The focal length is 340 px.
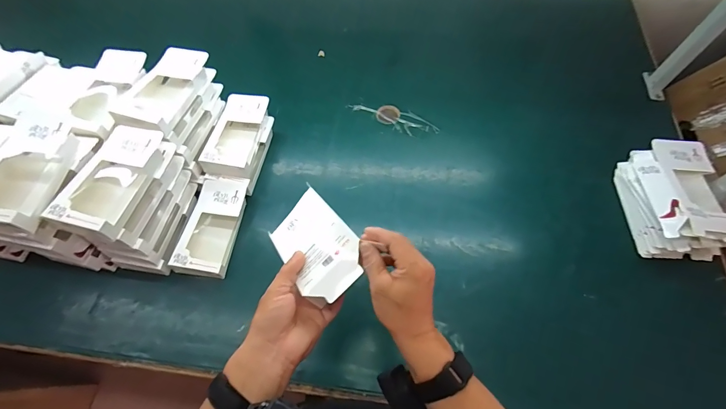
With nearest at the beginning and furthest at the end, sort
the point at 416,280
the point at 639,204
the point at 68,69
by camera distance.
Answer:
the point at 416,280, the point at 639,204, the point at 68,69

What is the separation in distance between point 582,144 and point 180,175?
887 millimetres

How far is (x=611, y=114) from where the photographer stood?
0.84 metres

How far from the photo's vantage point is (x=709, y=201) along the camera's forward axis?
0.63m

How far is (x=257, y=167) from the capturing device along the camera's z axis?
754mm

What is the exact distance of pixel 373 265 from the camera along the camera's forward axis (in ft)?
1.28

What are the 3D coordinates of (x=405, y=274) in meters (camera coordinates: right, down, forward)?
(0.046, 0.076, 0.370)

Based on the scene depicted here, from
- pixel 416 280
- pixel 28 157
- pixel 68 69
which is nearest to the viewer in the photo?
pixel 416 280

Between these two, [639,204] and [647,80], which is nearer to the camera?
[639,204]

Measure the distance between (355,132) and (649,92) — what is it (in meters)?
0.72

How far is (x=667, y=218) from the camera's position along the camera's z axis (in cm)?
59.4

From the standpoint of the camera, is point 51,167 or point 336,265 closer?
point 336,265

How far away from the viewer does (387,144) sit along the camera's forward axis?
0.81 metres

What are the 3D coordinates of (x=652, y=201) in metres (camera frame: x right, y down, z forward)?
(0.532, -0.006, 0.627)

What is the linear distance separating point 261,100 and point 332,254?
1.630 ft

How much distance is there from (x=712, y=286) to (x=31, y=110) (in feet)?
4.44

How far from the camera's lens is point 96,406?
4.118ft

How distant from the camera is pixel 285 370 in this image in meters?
0.38

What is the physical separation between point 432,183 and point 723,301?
0.56 meters

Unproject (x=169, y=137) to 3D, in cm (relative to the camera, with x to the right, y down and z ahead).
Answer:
(-35.3, -12.2, 62.2)

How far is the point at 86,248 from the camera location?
59.8cm

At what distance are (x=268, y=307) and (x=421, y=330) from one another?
0.568ft

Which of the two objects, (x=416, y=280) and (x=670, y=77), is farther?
(x=670, y=77)
